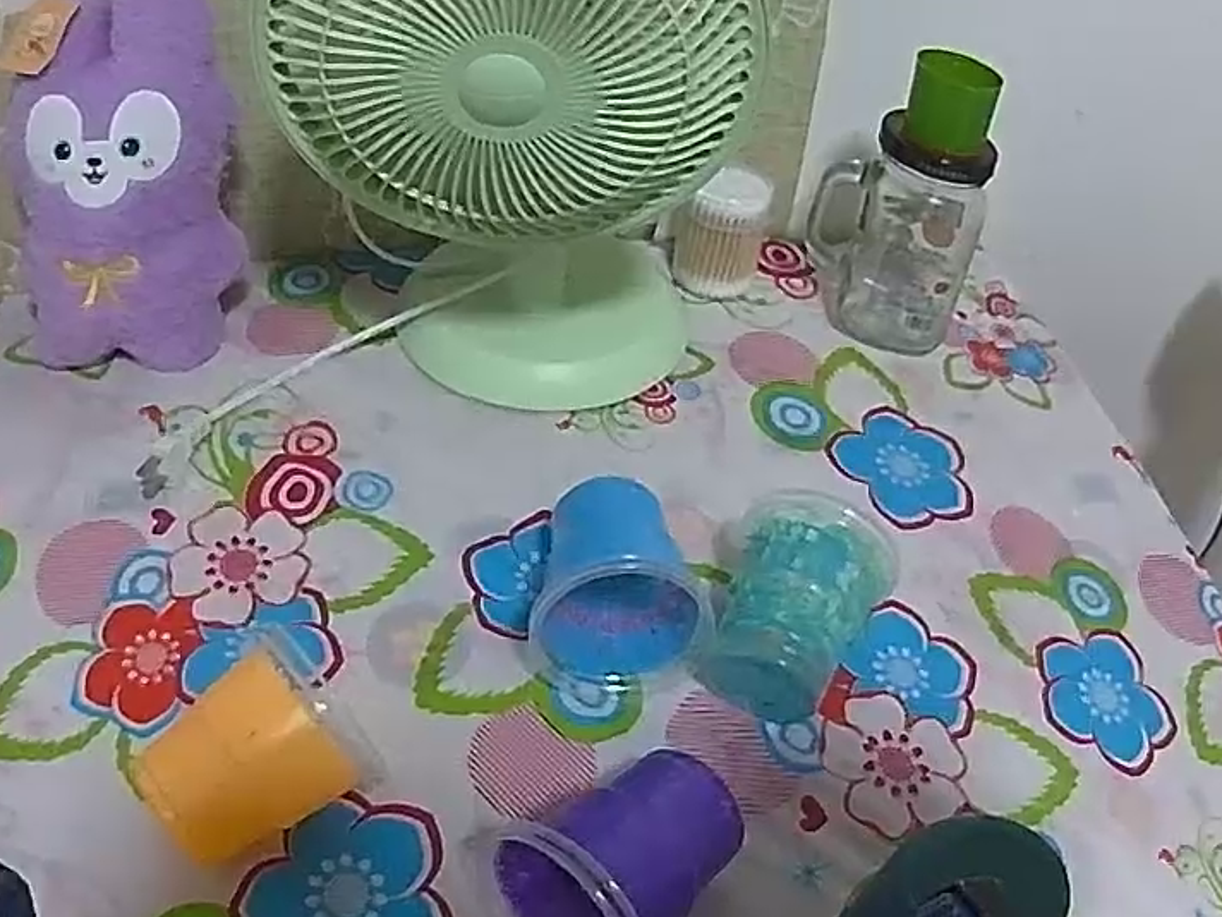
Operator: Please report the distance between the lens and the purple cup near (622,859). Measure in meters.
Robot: About 0.339 meters
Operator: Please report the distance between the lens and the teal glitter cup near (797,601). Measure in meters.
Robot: About 0.422 meters
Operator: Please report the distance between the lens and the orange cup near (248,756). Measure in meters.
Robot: About 0.376 meters
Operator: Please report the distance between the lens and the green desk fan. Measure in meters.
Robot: About 0.397 meters
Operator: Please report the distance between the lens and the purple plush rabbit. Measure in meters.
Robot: About 0.527 meters
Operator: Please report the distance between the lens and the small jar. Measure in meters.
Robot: About 0.613 meters
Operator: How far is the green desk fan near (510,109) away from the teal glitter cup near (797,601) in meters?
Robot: About 0.233 meters
